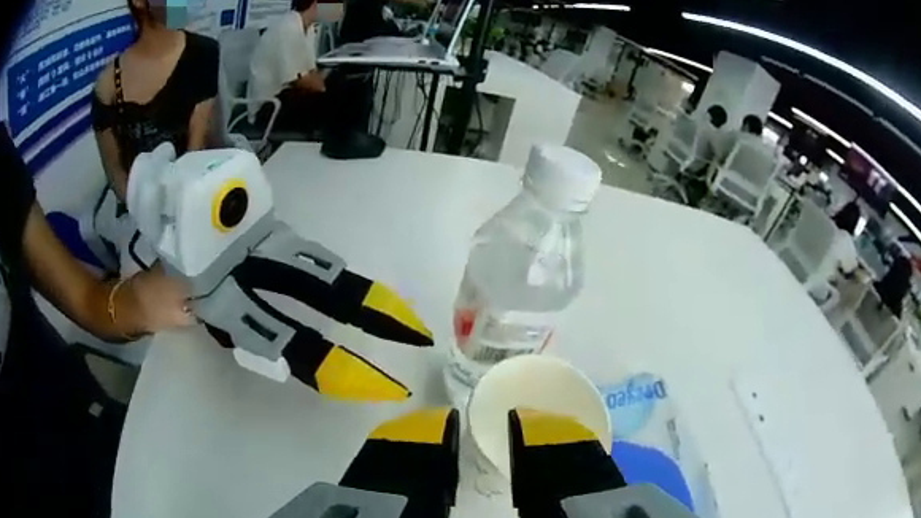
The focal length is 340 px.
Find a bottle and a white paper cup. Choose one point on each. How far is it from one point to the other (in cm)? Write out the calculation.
Bottle: at (526, 261), depth ≈ 15.1 cm
White paper cup: at (539, 382), depth ≈ 16.3 cm
Gap in the image plane ≈ 6.3 cm
Depth gap = 16.3 − 15.1 = 1.2 cm
Straight-line distance = √(gap in the image plane² + depth gap²) = √(6.3² + 1.2²) = 6.4 cm
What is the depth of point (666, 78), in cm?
386.7
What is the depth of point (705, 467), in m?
0.185
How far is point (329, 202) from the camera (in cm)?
38.1
